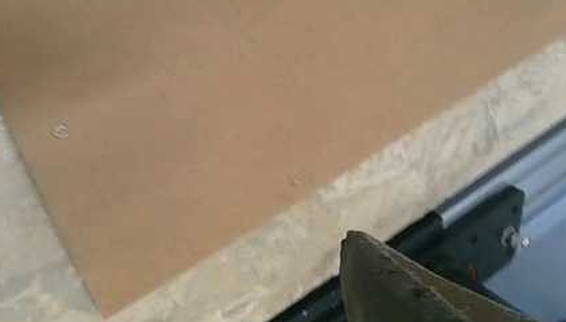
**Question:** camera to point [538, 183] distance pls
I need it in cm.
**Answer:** 43.4 cm

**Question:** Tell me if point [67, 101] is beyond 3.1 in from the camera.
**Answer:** yes

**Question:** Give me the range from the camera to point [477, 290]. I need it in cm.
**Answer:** 41.7 cm

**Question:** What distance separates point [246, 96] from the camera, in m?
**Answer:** 0.227 m

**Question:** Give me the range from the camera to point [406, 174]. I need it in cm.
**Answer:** 32.5 cm

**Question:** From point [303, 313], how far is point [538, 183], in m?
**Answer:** 0.210 m

